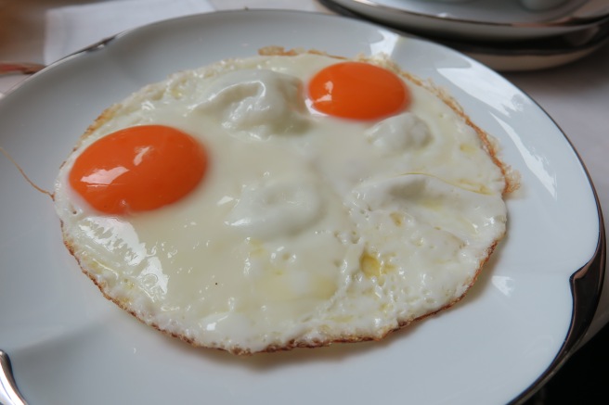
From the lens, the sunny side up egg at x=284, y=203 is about 20.9 cm away.
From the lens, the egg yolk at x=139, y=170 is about 21.1 cm away.
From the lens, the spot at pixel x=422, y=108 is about 24.9 cm away.
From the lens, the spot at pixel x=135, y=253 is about 19.8 cm away.
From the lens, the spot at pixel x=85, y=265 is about 19.6 cm away.
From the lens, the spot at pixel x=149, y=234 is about 20.2 cm away.
